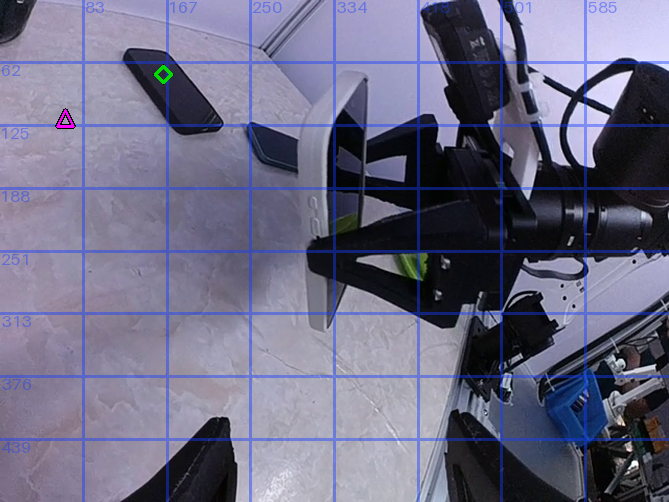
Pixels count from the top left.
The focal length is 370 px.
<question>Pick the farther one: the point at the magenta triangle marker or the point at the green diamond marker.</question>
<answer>point at the green diamond marker</answer>
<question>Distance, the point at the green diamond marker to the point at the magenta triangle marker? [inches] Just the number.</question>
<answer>6.2</answer>
